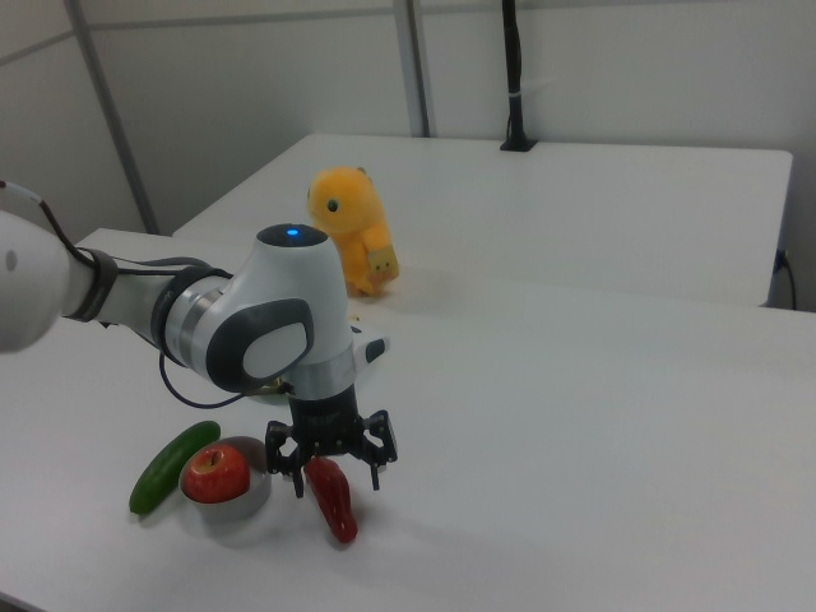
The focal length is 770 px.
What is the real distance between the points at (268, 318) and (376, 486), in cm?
30.9
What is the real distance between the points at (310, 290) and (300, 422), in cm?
17.5
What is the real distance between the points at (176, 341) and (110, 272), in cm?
8.7
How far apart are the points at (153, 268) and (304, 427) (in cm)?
23.4
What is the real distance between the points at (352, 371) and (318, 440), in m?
0.103
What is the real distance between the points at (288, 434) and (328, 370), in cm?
13.0
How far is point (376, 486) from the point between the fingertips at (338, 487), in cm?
4.9
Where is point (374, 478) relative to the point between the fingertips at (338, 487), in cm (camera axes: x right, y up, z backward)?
4.4, 1.5, 2.0
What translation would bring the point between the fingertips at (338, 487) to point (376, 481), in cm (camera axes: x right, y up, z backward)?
4.7, 1.2, 1.8
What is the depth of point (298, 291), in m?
0.739
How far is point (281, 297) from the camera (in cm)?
72.7
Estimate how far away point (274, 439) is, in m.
0.878
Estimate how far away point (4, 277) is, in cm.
52.6
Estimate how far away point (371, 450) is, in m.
0.919
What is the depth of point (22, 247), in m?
0.540
